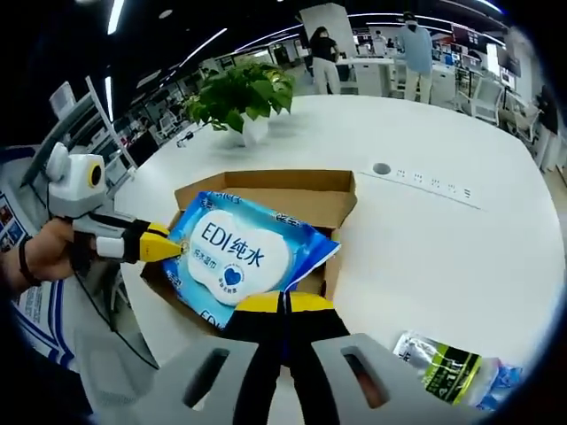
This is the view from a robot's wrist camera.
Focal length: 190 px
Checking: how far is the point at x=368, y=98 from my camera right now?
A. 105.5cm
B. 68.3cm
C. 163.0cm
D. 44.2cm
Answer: B
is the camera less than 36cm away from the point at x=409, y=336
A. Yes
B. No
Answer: A
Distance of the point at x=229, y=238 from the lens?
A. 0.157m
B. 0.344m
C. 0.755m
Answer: A
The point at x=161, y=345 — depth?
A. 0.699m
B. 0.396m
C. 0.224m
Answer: C
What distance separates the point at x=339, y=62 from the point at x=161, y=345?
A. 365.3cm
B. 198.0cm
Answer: A
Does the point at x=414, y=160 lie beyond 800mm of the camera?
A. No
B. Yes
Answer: A
